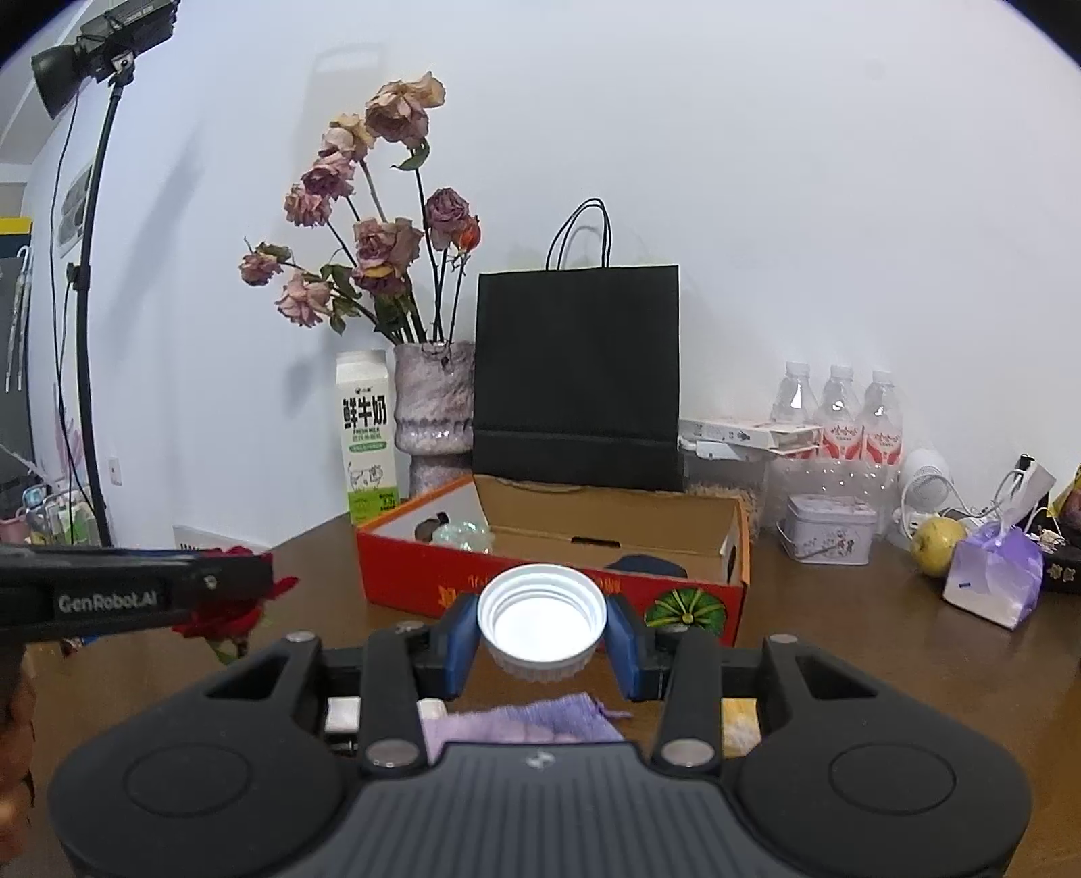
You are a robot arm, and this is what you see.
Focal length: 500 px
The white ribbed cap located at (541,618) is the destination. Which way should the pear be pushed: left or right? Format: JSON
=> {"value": "left"}
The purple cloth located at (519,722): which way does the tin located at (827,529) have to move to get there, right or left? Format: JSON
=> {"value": "left"}
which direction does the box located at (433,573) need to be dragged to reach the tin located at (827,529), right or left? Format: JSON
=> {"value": "right"}
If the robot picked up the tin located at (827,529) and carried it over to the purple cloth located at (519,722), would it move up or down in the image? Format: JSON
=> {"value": "down"}
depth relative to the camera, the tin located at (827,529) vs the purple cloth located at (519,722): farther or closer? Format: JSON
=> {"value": "farther"}
